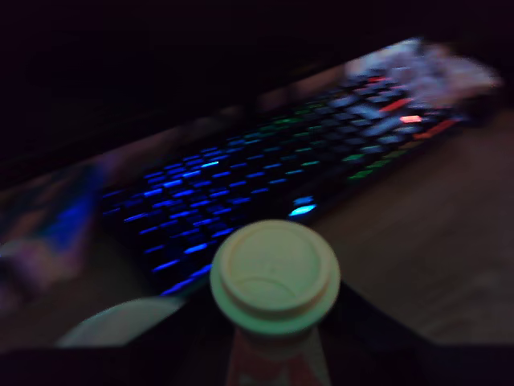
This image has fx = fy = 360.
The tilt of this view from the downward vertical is 50°.
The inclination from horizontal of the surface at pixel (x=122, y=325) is 77°.
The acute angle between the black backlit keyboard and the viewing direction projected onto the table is 58°.
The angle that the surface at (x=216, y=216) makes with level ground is 6°.
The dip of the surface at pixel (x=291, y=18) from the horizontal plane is 88°.
